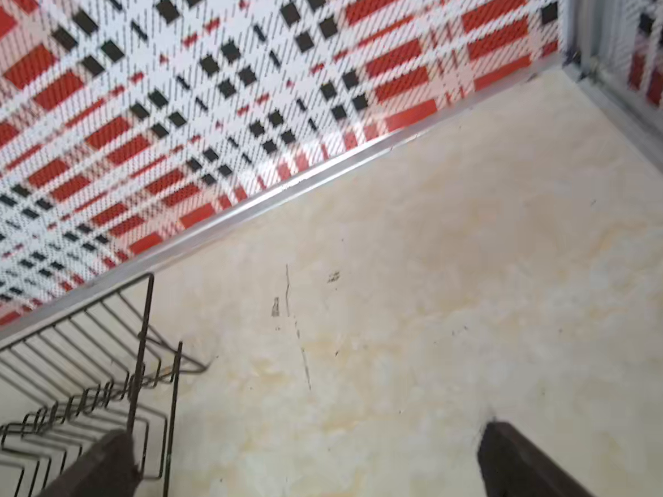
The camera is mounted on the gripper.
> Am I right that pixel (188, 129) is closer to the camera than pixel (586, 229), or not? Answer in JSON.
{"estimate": false}
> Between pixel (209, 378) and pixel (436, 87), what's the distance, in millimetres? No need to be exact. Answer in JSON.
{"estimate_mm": 430}
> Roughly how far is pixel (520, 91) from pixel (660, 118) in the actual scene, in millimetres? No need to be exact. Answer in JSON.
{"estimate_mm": 134}
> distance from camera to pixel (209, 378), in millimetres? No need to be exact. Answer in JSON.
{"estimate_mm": 426}
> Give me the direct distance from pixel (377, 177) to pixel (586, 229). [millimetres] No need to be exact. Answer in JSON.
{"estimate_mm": 216}
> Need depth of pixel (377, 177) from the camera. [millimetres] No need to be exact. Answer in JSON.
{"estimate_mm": 465}
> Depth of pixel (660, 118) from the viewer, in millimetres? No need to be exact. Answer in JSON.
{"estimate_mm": 407}
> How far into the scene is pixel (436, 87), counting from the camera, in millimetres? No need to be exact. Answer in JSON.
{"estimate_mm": 488}
